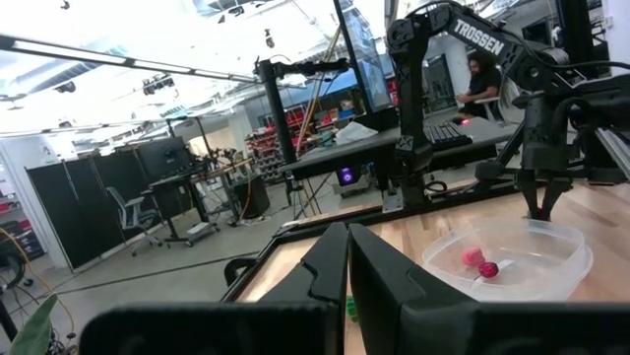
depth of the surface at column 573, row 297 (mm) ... 354
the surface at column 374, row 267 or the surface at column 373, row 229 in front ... surface at column 374, row 267
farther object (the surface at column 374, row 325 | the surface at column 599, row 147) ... surface at column 599, row 147
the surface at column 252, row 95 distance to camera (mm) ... 5204
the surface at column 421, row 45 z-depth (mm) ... 617
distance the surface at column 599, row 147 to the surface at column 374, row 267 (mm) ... 749
